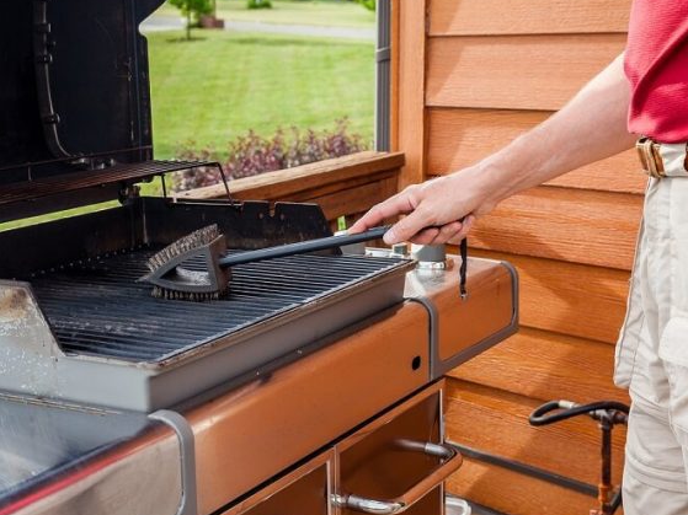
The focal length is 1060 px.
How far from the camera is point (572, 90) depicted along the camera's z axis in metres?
2.57

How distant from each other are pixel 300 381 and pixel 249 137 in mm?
5919

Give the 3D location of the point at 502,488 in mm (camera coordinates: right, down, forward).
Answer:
(428, 628, 2904)

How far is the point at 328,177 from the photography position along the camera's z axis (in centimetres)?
252

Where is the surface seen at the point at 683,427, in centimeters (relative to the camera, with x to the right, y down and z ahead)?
(46, 23, 147)

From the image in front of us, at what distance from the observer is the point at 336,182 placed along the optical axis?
258cm

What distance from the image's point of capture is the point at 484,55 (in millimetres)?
2702

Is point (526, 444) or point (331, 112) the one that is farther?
point (331, 112)

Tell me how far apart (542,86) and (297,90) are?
5007mm

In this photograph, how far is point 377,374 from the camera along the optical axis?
4.48ft

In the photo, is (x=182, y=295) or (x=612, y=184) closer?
(x=182, y=295)

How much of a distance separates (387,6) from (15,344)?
1.99 metres

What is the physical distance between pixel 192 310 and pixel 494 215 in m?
1.62

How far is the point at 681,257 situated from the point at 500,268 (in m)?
0.36

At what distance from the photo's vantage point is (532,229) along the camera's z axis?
2.71 meters

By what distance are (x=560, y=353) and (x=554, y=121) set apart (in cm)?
112

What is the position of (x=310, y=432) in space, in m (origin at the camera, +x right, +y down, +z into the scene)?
(-0.04, 0.20, 1.23)

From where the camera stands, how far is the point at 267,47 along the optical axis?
7033 millimetres

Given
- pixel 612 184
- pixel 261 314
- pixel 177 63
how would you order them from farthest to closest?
pixel 177 63 → pixel 612 184 → pixel 261 314

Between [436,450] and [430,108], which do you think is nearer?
[436,450]

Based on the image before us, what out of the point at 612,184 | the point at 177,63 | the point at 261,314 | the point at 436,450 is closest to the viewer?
the point at 261,314

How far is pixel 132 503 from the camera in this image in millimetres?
953

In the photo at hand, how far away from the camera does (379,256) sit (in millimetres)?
1535
